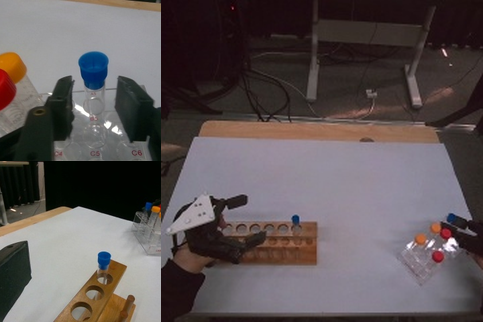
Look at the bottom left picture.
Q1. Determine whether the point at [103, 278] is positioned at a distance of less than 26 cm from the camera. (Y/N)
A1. Y.

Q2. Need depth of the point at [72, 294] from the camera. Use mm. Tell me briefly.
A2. The z-distance from the camera to the point at [72, 294] is 276 mm.

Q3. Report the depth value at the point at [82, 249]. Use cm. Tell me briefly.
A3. Measured from the camera, the point at [82, 249] is 40.9 cm away.

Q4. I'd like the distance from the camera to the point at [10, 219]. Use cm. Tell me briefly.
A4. Measured from the camera, the point at [10, 219] is 200.5 cm away.

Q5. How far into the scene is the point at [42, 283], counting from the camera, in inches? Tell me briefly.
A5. The range from the camera to the point at [42, 283] is 11.6 in.

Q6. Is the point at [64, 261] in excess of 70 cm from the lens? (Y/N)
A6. N.

